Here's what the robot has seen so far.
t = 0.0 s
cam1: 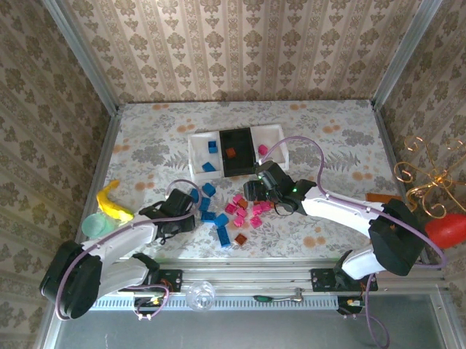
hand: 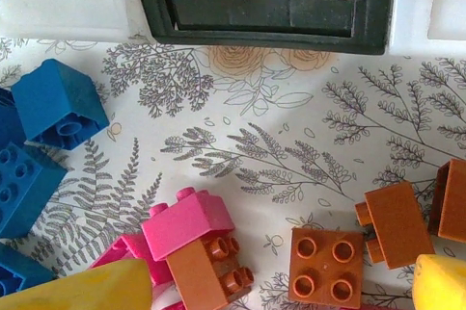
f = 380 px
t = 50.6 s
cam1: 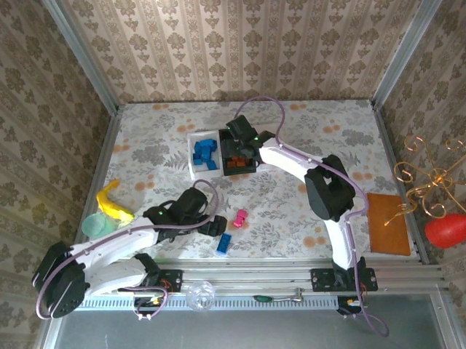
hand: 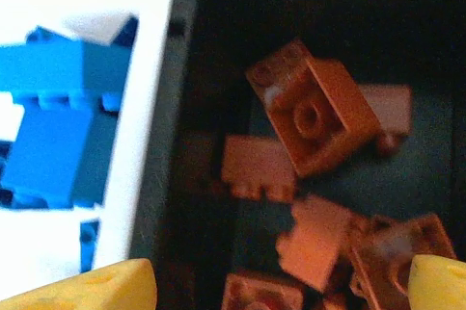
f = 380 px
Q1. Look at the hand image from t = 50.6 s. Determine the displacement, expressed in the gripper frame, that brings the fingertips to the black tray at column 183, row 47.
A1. Left: 32 mm, then up: 45 mm, then forward: 55 mm.

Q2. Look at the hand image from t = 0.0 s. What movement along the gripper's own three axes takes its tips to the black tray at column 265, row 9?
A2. Left: 6 mm, then up: 50 mm, then forward: 116 mm.

